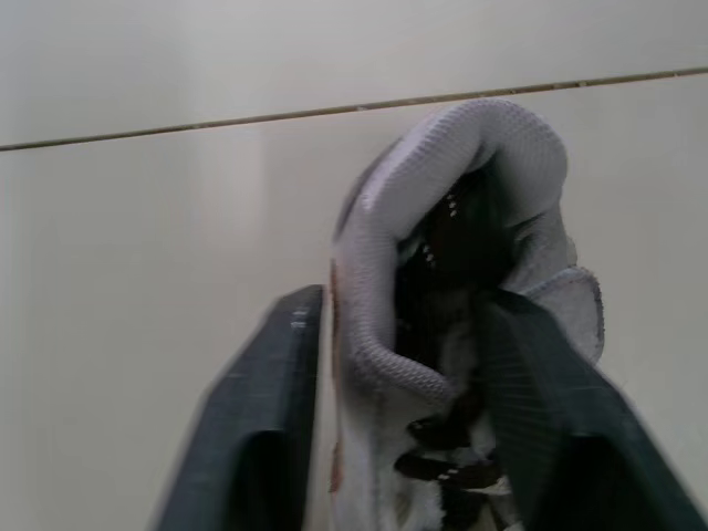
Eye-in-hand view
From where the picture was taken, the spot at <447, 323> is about 9 centimetres away.
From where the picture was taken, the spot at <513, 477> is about 7 centimetres away.
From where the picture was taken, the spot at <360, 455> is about 9 centimetres away.
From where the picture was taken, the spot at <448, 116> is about 8 centimetres away.
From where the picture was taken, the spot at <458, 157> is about 8 centimetres away.
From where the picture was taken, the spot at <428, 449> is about 9 centimetres away.
